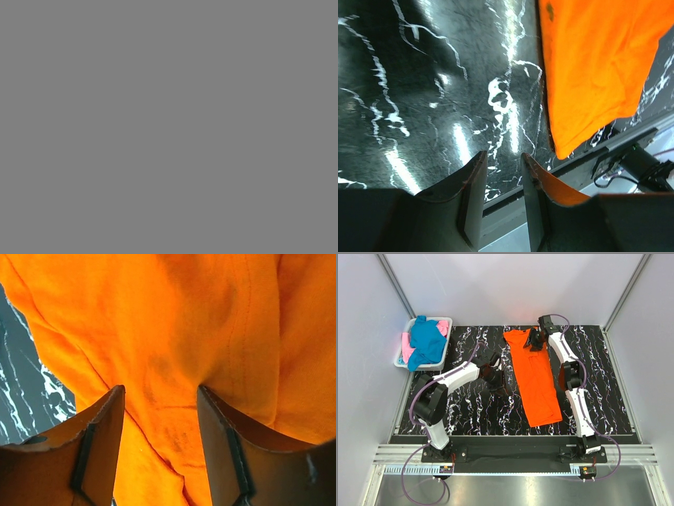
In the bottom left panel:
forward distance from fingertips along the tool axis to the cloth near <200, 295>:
2.0 cm
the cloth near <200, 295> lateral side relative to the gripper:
Right
